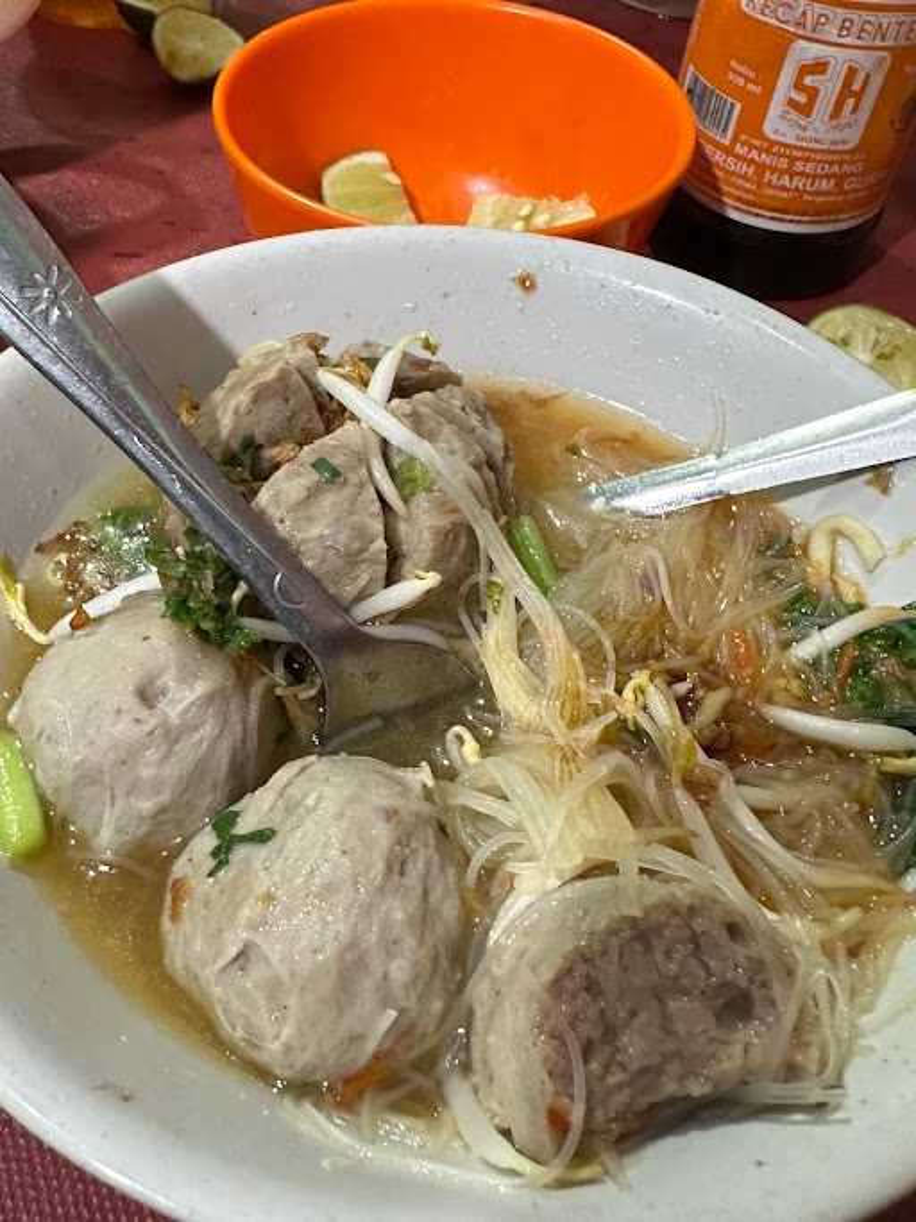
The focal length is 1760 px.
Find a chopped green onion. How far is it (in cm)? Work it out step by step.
Position in the image: (534, 551)
Endpoints: (516, 517), (551, 593)
Size in pixels = √((551 − 516)² + (593 − 517)²) = 84 px
Actual size ≈ 1.5 cm
Distance = focal length × actual size ÷ size in pixels = 1760 × 1.5 ÷ 84 = 31.4 cm
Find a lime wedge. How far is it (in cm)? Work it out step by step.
Position in the image: (528, 212)
Endpoints: (471, 213), (594, 212)
Size in pixels = √((594 − 471)² + (213 − 212)²) = 123 px
Actual size ≈ 2.9 cm
Distance = focal length × actual size ÷ size in pixels = 1760 × 2.9 ÷ 123 = 41.5 cm
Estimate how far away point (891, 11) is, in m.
0.35
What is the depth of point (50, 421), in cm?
31.1
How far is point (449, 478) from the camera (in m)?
0.30
